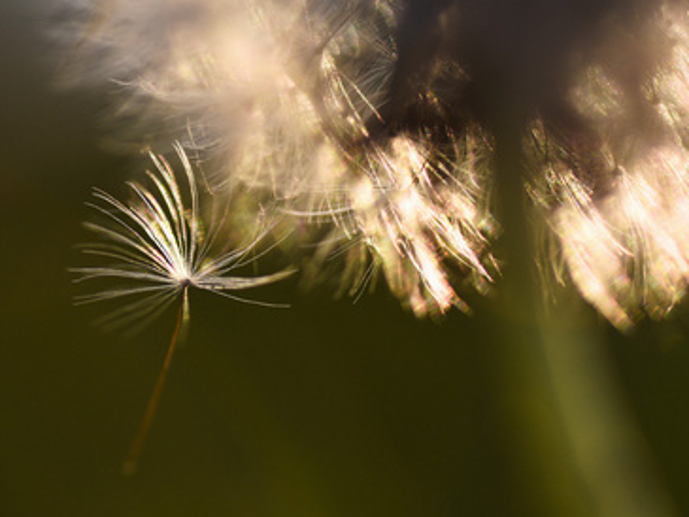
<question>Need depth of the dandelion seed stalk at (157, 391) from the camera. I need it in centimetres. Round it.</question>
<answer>4 cm</answer>
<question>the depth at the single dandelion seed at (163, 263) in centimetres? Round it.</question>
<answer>3 cm</answer>
